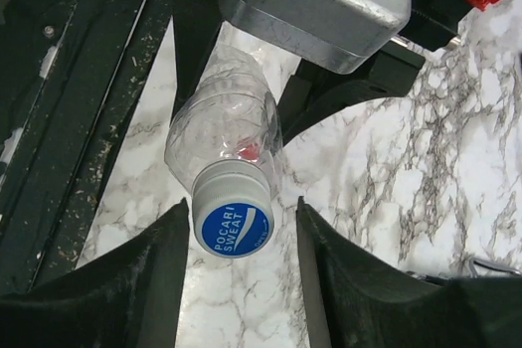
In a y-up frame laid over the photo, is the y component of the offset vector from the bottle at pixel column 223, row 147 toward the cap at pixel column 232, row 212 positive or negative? Negative
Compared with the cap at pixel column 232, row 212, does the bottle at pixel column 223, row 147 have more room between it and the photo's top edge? No
